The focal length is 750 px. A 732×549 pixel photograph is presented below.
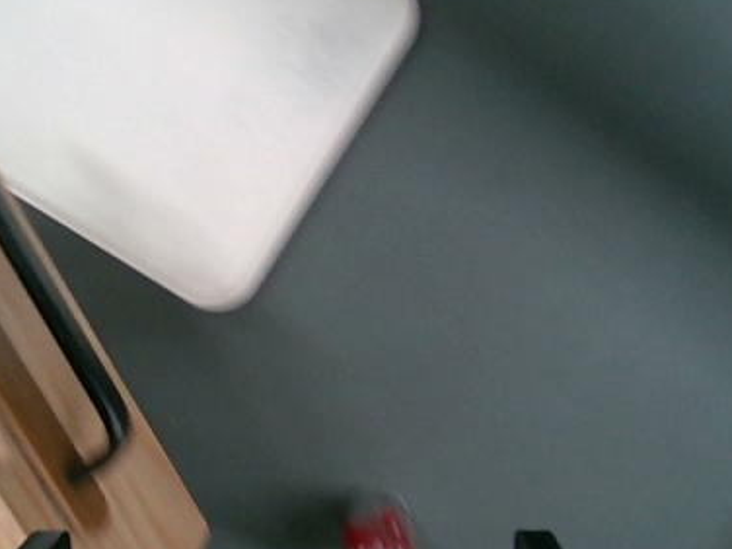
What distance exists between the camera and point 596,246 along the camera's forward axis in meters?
0.549

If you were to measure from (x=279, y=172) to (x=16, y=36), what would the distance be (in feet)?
0.672

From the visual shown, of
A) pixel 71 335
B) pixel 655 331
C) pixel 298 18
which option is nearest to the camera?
pixel 71 335

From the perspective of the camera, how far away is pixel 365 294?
1.798 feet

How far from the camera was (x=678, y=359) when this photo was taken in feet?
1.850

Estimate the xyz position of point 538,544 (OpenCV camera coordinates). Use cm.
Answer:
(3.0, 4.7, 12.9)

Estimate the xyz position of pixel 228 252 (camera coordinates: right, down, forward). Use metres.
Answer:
(-0.099, -0.016, 0.538)

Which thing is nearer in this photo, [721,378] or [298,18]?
[298,18]

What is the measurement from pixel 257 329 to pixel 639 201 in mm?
290

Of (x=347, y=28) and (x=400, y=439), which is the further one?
(x=400, y=439)

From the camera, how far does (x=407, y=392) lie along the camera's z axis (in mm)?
560

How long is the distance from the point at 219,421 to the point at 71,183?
204 mm

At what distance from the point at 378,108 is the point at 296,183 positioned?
0.078 meters

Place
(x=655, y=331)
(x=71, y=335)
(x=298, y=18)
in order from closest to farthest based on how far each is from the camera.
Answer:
(x=71, y=335), (x=298, y=18), (x=655, y=331)

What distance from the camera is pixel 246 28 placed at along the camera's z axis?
516 mm

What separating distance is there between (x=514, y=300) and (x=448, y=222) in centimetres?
7.5

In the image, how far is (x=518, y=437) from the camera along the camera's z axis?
1.865 ft

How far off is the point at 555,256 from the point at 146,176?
0.979 ft

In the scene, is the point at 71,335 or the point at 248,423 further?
the point at 248,423

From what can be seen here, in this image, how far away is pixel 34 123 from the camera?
519 mm

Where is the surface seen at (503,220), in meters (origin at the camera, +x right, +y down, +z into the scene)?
(0.098, -0.038, 0.544)

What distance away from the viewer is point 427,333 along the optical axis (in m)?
0.554

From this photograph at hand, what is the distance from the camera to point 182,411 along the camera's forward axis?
557 millimetres
